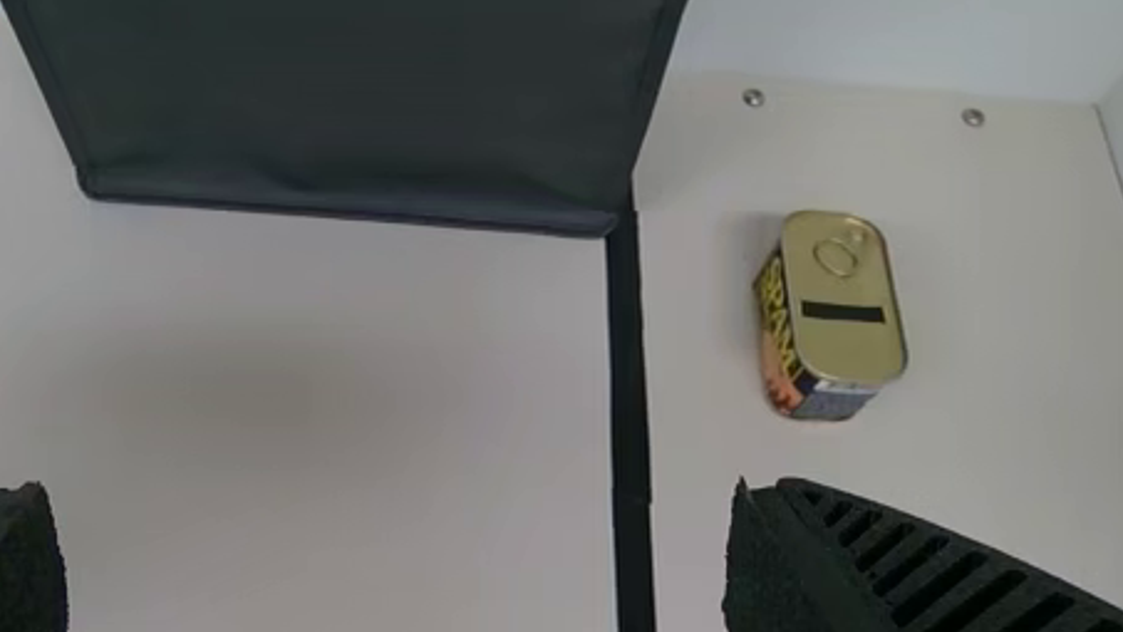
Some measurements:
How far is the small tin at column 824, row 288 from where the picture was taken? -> 47.9 centimetres
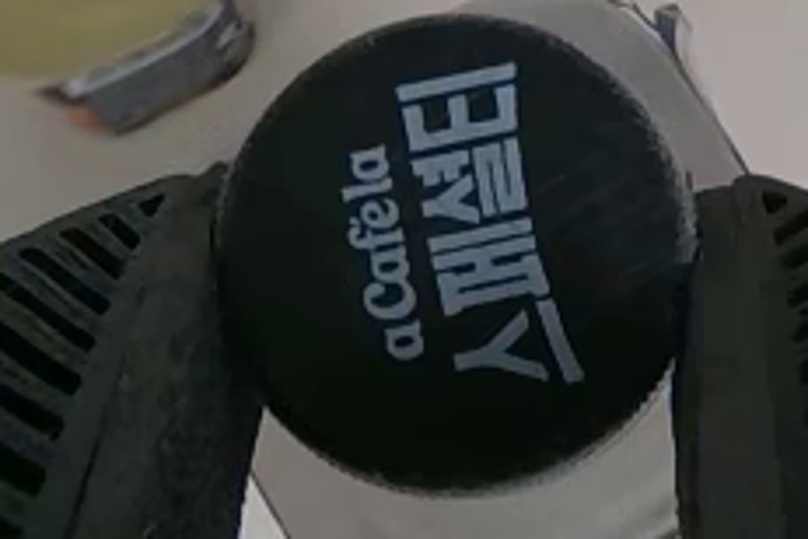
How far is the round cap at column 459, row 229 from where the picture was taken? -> 10.7 centimetres
